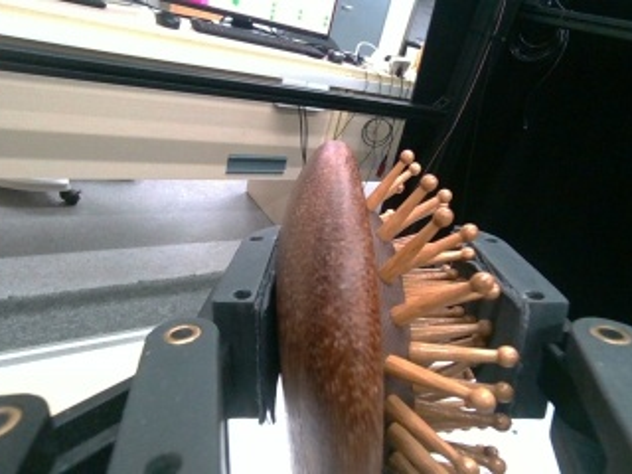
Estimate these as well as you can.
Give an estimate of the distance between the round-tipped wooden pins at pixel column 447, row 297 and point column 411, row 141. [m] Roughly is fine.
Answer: 1.31 metres
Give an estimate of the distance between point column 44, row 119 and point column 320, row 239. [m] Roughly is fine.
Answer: 1.25 metres
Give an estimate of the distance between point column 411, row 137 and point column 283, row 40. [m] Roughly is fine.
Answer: 0.57 metres
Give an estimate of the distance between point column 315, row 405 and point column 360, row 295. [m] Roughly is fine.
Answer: 0.02 metres
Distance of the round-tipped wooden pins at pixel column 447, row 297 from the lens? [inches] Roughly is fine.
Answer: 3 inches
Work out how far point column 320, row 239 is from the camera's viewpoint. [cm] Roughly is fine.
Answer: 8 centimetres
